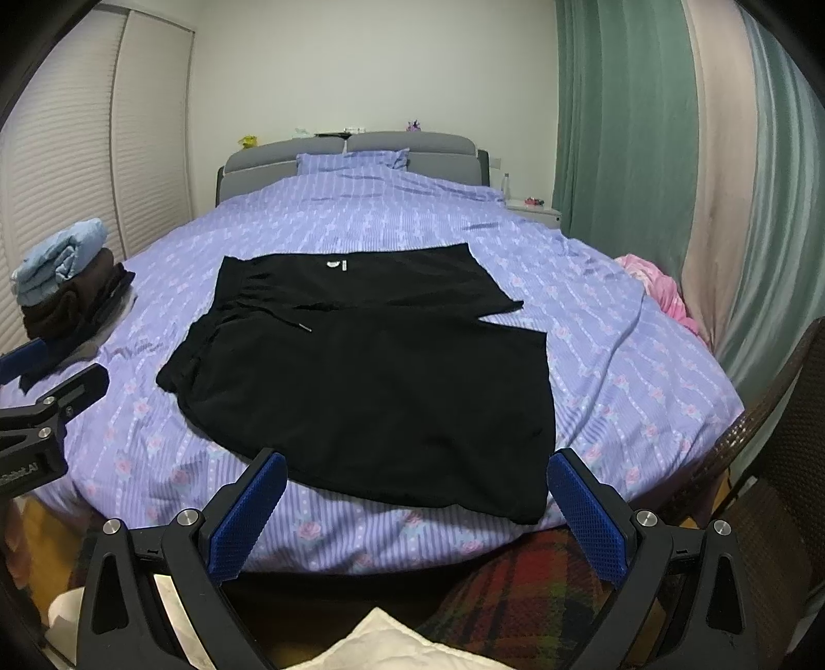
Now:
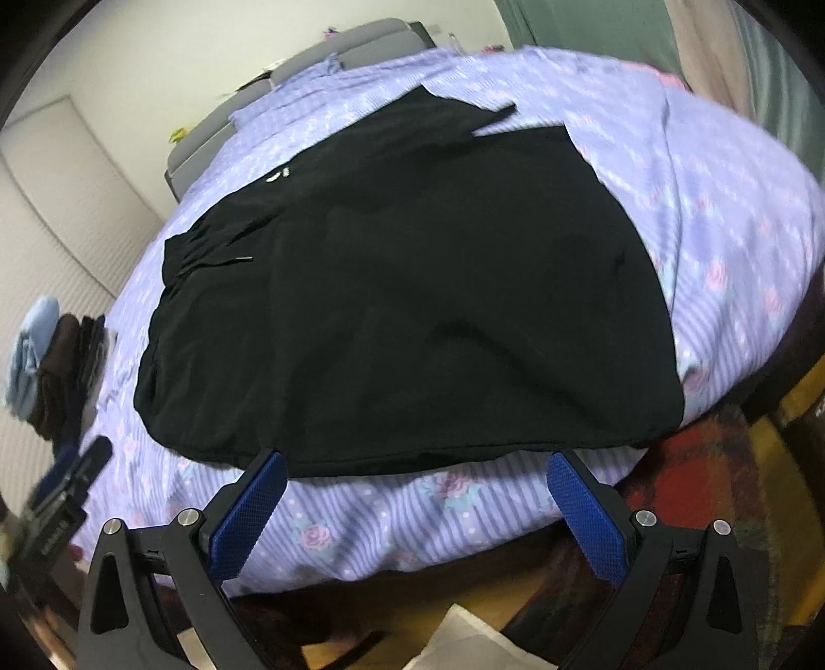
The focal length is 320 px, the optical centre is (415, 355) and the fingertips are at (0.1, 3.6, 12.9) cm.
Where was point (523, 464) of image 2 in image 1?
[452, 516]
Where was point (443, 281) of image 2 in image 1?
[439, 412]
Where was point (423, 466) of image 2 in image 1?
[399, 502]
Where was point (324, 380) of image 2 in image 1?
[354, 440]
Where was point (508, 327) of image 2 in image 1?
[466, 447]
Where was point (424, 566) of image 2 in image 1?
[371, 570]
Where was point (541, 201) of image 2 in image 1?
[507, 386]
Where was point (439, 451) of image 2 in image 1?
[413, 495]
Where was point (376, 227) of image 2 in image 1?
[407, 361]
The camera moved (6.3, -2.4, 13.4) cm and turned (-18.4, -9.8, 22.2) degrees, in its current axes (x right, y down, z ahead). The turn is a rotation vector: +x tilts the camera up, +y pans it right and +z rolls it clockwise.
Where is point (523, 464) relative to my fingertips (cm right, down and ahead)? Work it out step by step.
In image 1: (452, 516)
Lens distortion: too large to triangulate
Depth ≈ 14.7 cm
Right of the camera ≈ 5.4 cm
Down from the camera ≈ 5.5 cm
Offset = (right, down, depth) - fingertips = (5.4, 5.5, 14.7) - (0.1, 3.6, 12.9) = (5.3, 1.9, 1.8) cm
Between the fingers? no
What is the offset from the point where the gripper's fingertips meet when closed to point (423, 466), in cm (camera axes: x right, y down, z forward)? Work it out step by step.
In image 1: (399, 502)
Lens distortion: too large to triangulate
Depth ≈ 15.0 cm
Right of the camera ≈ 0.4 cm
Down from the camera ≈ 5.5 cm
Offset = (right, down, depth) - fingertips = (0.4, 5.5, 15.0) - (0.1, 3.6, 12.9) = (0.3, 1.9, 2.1) cm
Between the fingers? no
